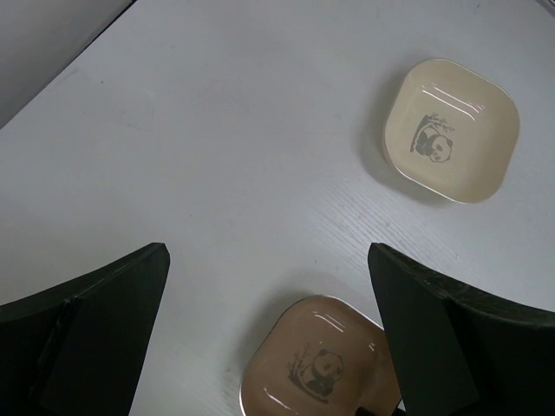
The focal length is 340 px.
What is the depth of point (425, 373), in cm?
9.5
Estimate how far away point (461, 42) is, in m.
0.410
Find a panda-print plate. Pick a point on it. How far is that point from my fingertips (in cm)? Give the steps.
Where the fingertips would meet: at (266, 249), depth ≈ 14.9 cm
Panda-print plate: at (453, 123), depth ≈ 39.0 cm
Ahead = object depth − fingertip depth = 39.0 − 14.9 = 24.1 cm
Right of the fingertips ≈ 20.8 cm
Down from the fingertips ≈ -12.0 cm
Straight-line distance = √(ahead² + right² + down²) = √(24.1² + 20.8² + (-12.0)²) = 34.0 cm
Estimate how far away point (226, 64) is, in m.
0.367
